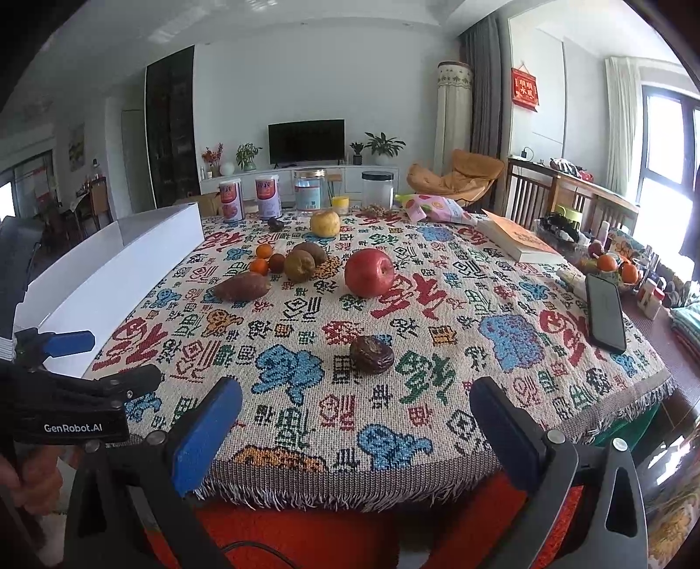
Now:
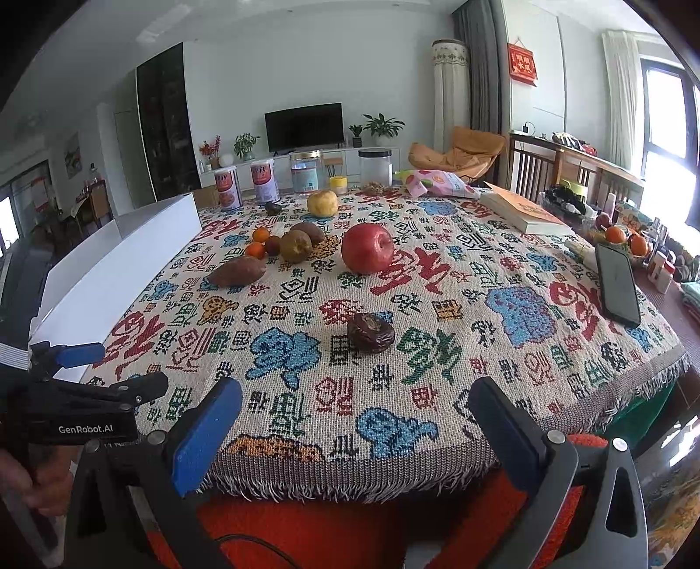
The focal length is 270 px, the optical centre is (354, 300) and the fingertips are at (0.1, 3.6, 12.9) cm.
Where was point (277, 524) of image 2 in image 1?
[280, 531]
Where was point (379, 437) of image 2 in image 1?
[379, 451]
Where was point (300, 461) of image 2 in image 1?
[305, 472]
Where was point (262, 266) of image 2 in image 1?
[267, 284]
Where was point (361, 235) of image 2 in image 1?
[364, 260]
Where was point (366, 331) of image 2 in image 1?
[368, 353]
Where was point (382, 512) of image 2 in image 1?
[378, 521]
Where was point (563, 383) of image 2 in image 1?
[548, 406]
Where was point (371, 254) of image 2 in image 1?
[373, 279]
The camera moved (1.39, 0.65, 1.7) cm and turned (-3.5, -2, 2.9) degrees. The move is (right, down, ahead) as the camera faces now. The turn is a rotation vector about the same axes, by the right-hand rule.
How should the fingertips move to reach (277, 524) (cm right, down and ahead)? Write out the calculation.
Match in image 1: (280, 531)
Lens distortion: too large to triangulate
Estimated depth ≈ 15.1 cm
Right of the camera ≈ -6.0 cm
Down from the camera ≈ 17.6 cm
From the fingertips = (right, down, depth) - fingertips = (-6.0, 17.6, 15.1) - (0.1, 3.6, 12.9) = (-6.1, 14.0, 2.2) cm
Between the fingers? no
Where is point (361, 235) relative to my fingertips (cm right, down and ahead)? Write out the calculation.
Match in image 1: (364, 260)
Lens distortion: too large to triangulate
Estimated depth ≈ 32.0 cm
Right of the camera ≈ 0.9 cm
Down from the camera ≈ -7.9 cm
From the fingertips = (right, down, depth) - fingertips = (0.9, -7.9, 32.0) - (0.1, 3.6, 12.9) = (0.8, -11.5, 19.1) cm
Between the fingers? no
